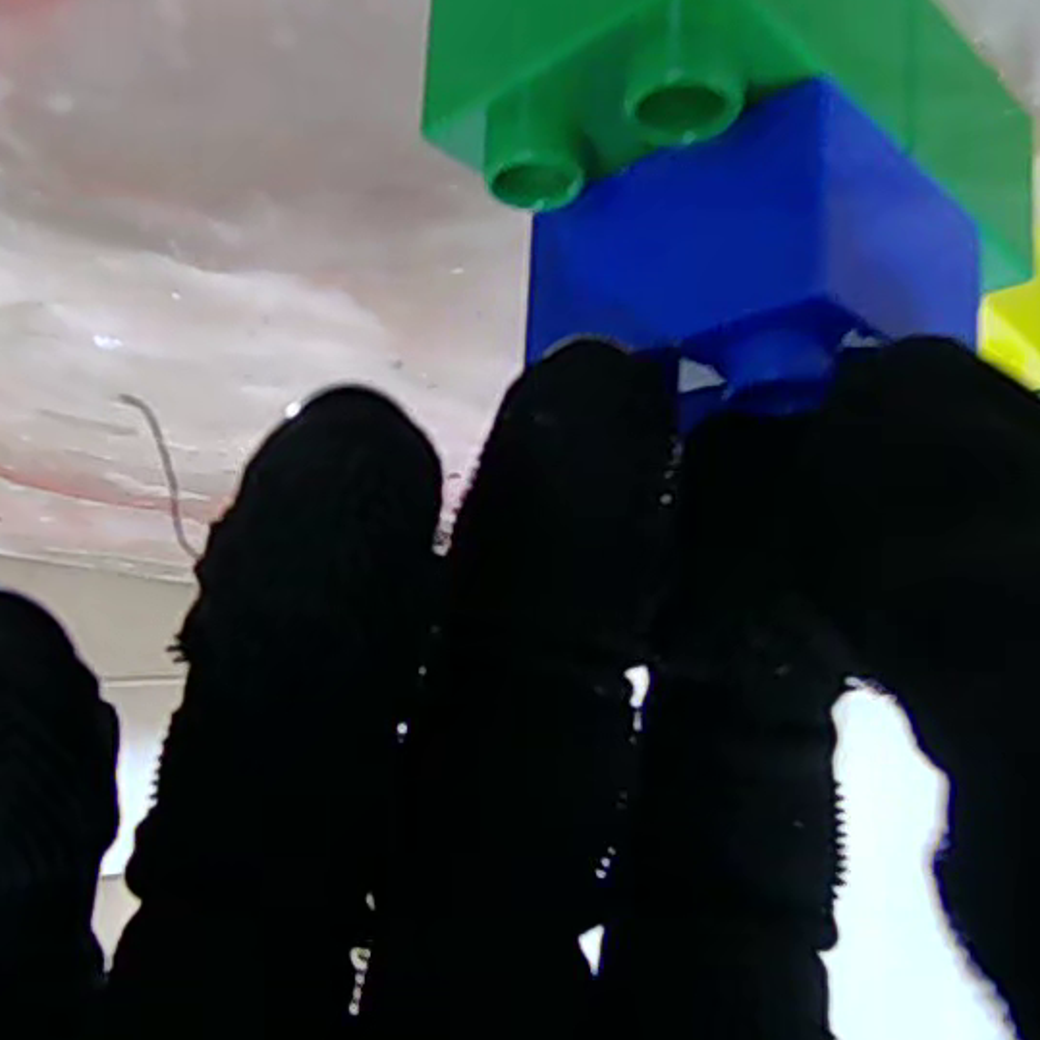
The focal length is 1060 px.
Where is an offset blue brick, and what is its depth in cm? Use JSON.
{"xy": [770, 246], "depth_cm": 9.3}
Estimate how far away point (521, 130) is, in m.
0.095
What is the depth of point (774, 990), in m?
0.105
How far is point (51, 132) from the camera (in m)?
0.136
